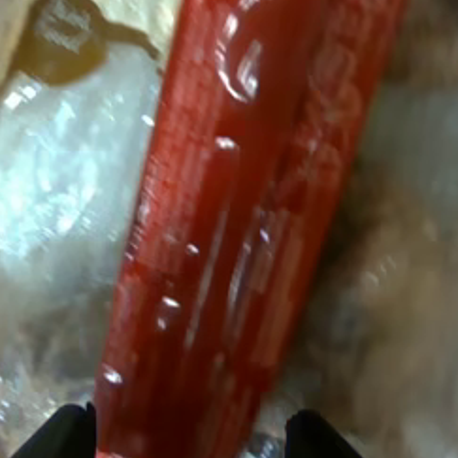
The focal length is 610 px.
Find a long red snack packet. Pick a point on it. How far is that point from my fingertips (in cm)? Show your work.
Where the fingertips would meet: pixel (193, 440), depth ~ 9.5 cm
Long red snack packet: pixel (261, 108), depth ~ 8.1 cm
Ahead = object depth - fingertip depth = 8.1 - 9.5 = -1.4 cm
Right of the fingertips ~ 0.9 cm
Down from the fingertips ~ -4.9 cm
Distance = sqrt(ahead**2 + right**2 + down**2) = sqrt((-1.4)**2 + 0.9**2 + (-4.9)**2) = 5.2 cm
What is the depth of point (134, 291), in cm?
9.0
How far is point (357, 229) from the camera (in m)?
0.092
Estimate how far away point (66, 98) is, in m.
0.115
